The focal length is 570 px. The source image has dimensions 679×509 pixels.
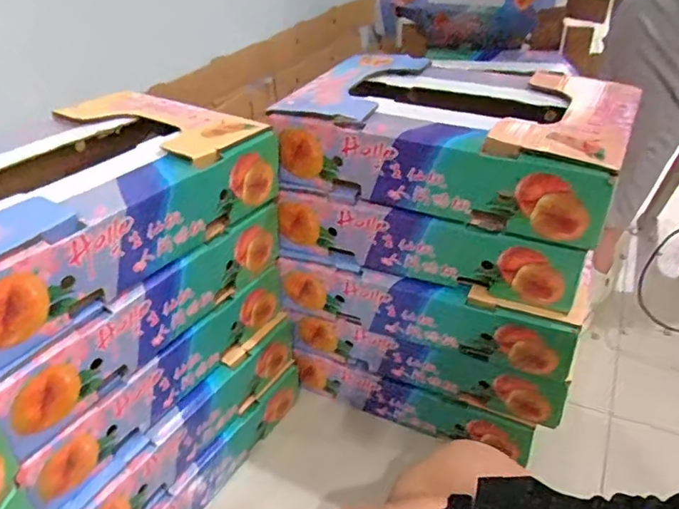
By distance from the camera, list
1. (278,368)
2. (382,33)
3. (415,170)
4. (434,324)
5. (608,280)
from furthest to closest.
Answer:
(382,33) → (608,280) → (278,368) → (434,324) → (415,170)

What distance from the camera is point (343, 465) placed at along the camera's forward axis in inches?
32.68

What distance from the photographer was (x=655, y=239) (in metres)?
1.410

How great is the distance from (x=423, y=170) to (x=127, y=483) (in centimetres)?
46.9

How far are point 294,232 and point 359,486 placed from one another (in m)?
0.368

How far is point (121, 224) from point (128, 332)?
119 millimetres

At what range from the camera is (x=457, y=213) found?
2.112 ft

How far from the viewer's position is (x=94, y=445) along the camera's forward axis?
58.2 centimetres

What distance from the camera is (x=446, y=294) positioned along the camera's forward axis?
27.81 inches

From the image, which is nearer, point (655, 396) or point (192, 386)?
point (192, 386)

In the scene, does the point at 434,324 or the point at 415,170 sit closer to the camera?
the point at 415,170

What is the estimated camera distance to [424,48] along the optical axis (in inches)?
72.25

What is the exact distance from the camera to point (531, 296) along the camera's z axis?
66.2 cm

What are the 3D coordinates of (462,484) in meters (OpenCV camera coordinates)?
(0.117, 0.220, 0.539)

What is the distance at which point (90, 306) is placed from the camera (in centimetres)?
52.5

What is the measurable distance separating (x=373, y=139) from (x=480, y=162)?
0.408 feet

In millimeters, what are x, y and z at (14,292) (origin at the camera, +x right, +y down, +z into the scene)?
(-260, 30, 447)

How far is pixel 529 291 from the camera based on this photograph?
65.9 centimetres

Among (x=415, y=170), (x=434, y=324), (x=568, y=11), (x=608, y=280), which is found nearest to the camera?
(x=415, y=170)

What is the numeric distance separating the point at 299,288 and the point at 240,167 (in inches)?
8.75

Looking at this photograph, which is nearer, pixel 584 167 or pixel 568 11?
pixel 584 167

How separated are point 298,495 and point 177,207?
0.439 m

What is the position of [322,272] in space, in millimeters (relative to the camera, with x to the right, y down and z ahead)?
(-24, 25, 762)
